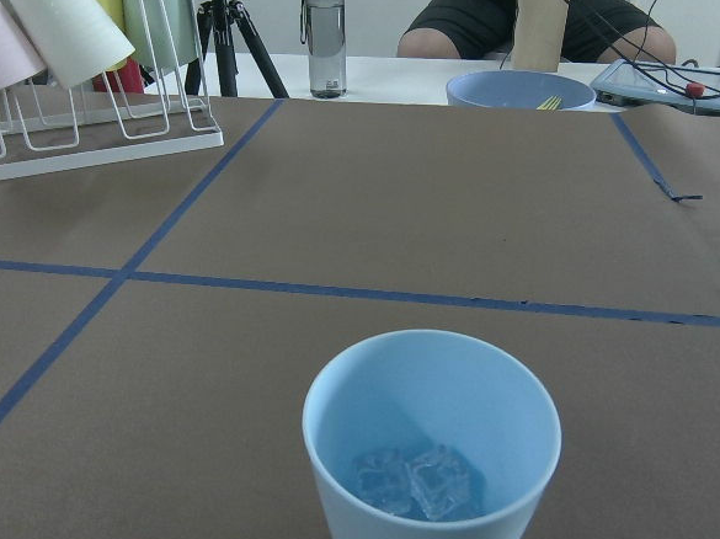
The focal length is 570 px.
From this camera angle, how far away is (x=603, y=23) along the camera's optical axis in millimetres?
1367

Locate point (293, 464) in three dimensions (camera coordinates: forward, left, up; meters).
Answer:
(0.260, 0.030, -0.089)

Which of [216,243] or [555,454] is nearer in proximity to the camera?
[555,454]

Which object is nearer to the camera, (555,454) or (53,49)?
(555,454)

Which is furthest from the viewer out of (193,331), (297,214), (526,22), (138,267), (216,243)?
(526,22)

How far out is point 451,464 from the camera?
0.214m

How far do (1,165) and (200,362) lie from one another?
34.0cm

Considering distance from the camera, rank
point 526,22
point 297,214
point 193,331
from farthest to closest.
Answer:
point 526,22, point 297,214, point 193,331

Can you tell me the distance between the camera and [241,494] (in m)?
0.247

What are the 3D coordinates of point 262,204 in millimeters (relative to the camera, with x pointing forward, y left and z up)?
(476, 81, 54)

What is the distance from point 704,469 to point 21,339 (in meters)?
0.366

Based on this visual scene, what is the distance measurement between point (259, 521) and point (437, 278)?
20.0cm

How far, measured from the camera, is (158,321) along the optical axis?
1.142ft

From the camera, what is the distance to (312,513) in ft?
0.784

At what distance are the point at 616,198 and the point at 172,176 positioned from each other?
15.35 inches

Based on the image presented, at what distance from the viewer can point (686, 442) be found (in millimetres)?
266

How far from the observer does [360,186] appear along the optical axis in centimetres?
50.4

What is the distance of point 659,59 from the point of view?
1.266m

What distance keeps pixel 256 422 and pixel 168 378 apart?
0.061 metres

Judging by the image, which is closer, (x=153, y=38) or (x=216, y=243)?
(x=216, y=243)

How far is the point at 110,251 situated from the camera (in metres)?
0.417

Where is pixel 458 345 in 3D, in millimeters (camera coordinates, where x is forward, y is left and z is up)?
(200, -34, -27)

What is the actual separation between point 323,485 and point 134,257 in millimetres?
301
